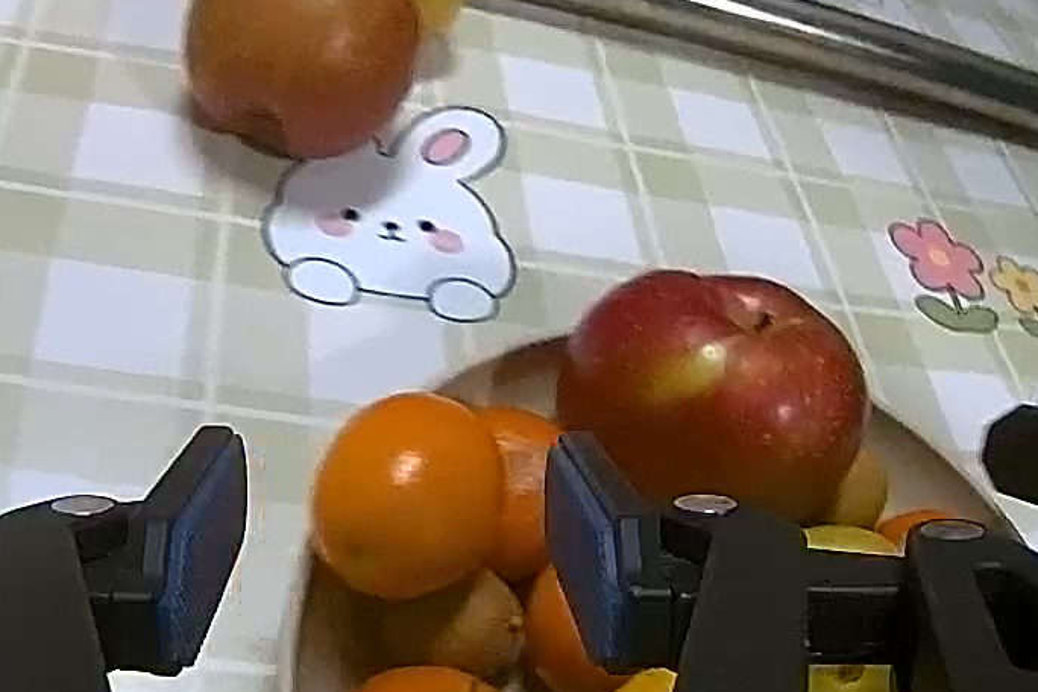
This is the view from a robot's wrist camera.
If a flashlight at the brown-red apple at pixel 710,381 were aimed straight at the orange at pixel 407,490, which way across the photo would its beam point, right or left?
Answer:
left
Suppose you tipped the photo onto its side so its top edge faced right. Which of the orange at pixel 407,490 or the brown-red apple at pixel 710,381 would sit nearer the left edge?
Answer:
the orange
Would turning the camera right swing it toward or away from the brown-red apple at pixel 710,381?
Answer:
toward
